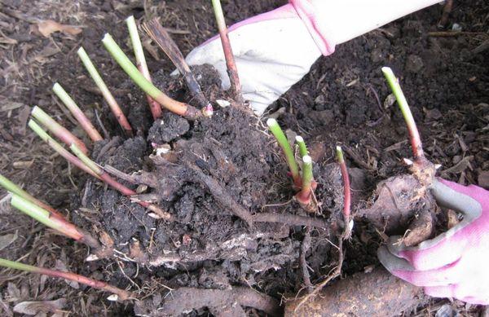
**What is the depth value of the cut stem at pixel x=142, y=63? Answer in millimetres. Return JSON.**
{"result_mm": 617}

**How far from the camera would you say the spot at x=372, y=201 is? Answer in millimetres. Return JSON.**
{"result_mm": 604}

**How far away does the reddish stem at pixel x=85, y=282 sit from the point where this was shot? Answer in millimetres. Return JSON.**
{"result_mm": 592}

**Determine whether the clump of dirt on roots at pixel x=208, y=197 is positioned at a distance of less than 300 millimetres from the camera. Return JSON.**
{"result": false}

**What depth does the camera see the green stem at pixel x=405, y=112 at? Answer in millimetres. Return JSON.**
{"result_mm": 560}

**How far is the small green shoot at pixel x=105, y=91 from where the picture was taken? Answer in millimetres. Return JSON.**
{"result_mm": 624}

**Let me know the depth of the spot at x=175, y=168. Answer in millimetres. Return JSON.**
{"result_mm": 574}

**I need to know: is the spot at x=222, y=215 over 800 millimetres from the camera? Return JSON.**
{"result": false}

